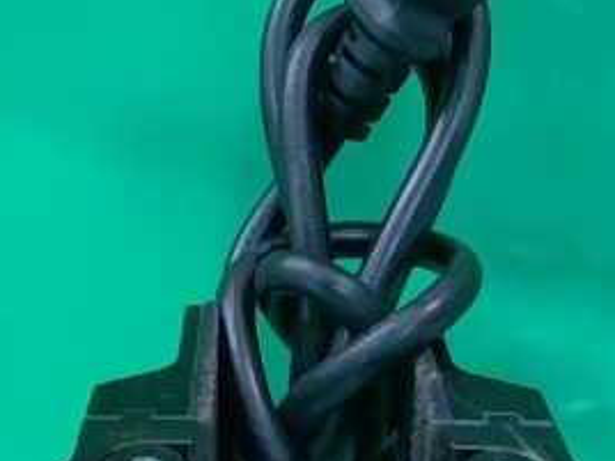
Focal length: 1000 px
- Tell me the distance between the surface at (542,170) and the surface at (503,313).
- 0.035 metres
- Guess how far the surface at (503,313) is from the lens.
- 0.243 metres
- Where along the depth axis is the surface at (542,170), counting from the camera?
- 0.241 metres
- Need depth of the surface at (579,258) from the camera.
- 0.242 metres
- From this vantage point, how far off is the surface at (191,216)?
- 0.249 metres
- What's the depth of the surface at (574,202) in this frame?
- 0.241 metres
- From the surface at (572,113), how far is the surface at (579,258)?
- 0.034 metres
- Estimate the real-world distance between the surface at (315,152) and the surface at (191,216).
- 0.095 metres
